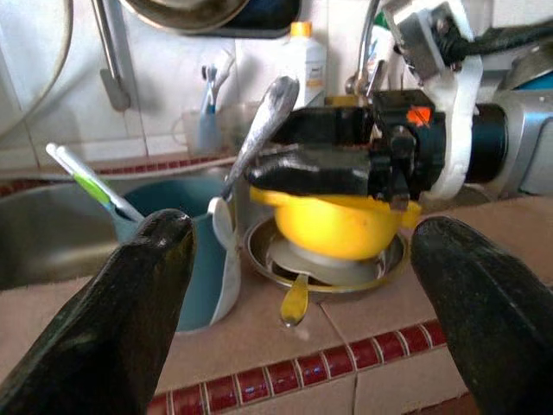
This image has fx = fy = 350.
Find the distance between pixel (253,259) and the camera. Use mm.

It's about 296 mm away.

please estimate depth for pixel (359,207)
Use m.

Close to 0.246 m.

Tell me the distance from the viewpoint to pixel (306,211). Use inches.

Estimated at 10.2 in.

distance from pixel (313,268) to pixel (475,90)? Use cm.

That's roughly 16.5 cm.

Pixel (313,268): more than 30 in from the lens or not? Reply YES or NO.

NO

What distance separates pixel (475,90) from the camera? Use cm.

Somewhere near 16.8 cm.

